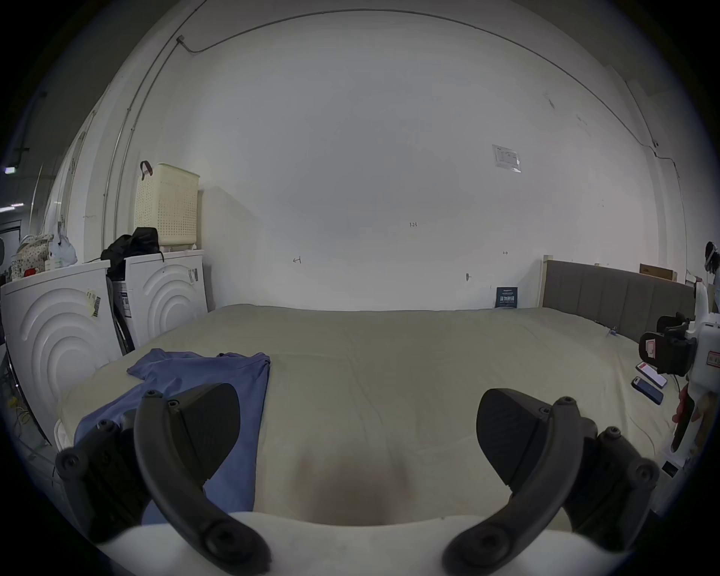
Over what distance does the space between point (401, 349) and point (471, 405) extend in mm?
302

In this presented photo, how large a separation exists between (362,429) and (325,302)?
890mm

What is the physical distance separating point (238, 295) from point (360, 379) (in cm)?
104.5

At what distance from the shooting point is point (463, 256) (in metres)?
1.114

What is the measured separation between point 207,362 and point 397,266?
0.966 meters

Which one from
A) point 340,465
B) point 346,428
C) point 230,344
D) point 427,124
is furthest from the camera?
point 427,124

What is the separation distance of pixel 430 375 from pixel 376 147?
3.736 feet

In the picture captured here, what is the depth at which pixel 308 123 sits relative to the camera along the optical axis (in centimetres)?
98.6

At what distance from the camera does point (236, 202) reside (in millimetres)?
1080

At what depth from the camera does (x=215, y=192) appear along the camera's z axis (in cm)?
106.5

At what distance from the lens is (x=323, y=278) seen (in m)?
1.150

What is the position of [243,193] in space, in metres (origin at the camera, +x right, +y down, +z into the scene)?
(-0.705, -0.575, 1.069)

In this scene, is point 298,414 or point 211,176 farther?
point 211,176

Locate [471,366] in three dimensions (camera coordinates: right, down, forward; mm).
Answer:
(305, 214, 512)

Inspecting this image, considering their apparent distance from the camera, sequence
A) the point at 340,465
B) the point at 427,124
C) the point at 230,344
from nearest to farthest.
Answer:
the point at 340,465 < the point at 230,344 < the point at 427,124

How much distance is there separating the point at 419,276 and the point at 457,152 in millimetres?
792

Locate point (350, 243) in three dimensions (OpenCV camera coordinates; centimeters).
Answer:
(-5.3, -24.0, 111.6)

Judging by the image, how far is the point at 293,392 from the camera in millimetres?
416

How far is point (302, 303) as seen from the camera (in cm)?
117.5

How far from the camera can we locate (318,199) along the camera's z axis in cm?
107.6

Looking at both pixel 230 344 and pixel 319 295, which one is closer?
pixel 230 344

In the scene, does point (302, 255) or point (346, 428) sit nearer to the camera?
point (346, 428)

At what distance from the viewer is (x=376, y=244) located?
1114 millimetres
